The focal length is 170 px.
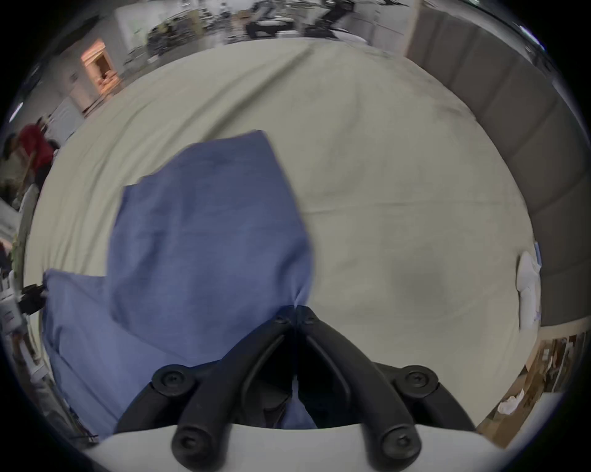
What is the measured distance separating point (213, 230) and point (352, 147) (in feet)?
0.492

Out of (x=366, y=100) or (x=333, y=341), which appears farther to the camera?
(x=366, y=100)

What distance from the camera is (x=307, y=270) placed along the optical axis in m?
0.124

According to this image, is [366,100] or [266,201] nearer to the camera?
[266,201]

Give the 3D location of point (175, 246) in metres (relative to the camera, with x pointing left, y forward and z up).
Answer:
(0.110, 0.136, -0.009)

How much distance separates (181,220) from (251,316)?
0.344 ft

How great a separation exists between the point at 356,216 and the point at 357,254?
0.098 ft

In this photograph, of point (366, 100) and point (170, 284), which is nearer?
point (170, 284)

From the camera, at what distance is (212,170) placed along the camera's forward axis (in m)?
0.144

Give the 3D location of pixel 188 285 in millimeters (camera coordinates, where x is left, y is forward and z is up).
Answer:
(90, 128, -42)

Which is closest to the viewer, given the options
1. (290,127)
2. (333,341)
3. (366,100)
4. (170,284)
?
(333,341)

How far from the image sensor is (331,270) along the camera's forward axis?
117mm

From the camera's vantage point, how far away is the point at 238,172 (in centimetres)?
14.3

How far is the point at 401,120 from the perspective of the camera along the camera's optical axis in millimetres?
178

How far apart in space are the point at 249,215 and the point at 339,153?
9.9cm

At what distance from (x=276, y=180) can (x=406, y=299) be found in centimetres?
14.1

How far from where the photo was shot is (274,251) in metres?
0.123

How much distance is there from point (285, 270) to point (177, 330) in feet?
0.389

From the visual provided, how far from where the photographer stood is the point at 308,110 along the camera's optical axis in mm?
168

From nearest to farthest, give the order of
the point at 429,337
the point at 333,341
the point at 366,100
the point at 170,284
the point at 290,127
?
the point at 333,341 < the point at 429,337 < the point at 170,284 < the point at 290,127 < the point at 366,100

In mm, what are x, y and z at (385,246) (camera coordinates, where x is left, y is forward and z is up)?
(-70, 124, -8)

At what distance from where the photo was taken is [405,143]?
162 mm

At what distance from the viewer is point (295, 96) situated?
177 millimetres
